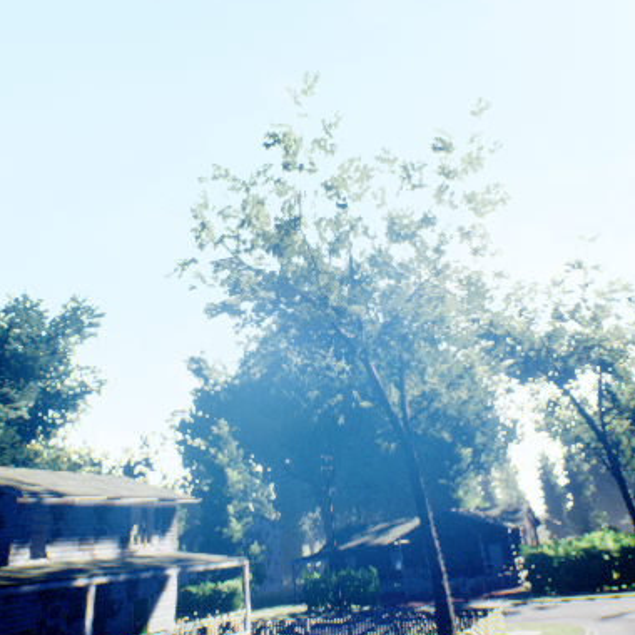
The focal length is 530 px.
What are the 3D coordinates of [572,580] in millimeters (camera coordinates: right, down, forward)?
(17443, 17947, 36567)

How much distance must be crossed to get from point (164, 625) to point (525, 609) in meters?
20.7

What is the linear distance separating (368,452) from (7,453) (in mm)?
46581

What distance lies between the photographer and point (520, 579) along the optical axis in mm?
44985

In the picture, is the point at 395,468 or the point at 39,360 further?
the point at 395,468

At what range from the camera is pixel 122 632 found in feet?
90.7

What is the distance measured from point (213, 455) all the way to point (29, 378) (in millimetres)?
21721

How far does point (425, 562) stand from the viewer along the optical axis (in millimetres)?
53037

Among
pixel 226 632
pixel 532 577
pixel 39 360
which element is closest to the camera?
pixel 226 632

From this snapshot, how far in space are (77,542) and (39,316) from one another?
96.7 ft

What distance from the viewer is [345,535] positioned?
5992 cm

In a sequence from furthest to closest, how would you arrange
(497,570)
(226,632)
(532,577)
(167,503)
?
(497,570) > (532,577) > (167,503) > (226,632)

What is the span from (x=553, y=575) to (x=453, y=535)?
16.0m

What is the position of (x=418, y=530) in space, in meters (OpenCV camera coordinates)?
(9.36, 19.50, 49.38)

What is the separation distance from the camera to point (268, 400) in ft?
239

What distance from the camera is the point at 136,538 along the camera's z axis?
33.6 meters

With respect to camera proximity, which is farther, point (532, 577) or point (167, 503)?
point (532, 577)

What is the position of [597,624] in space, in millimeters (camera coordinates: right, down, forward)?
(12885, 14066, 24638)

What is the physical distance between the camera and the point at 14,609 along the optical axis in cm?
2346

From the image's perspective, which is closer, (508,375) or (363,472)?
(508,375)

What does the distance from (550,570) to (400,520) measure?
2401cm

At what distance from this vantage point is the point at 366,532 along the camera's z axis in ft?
193

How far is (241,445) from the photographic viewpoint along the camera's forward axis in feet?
258
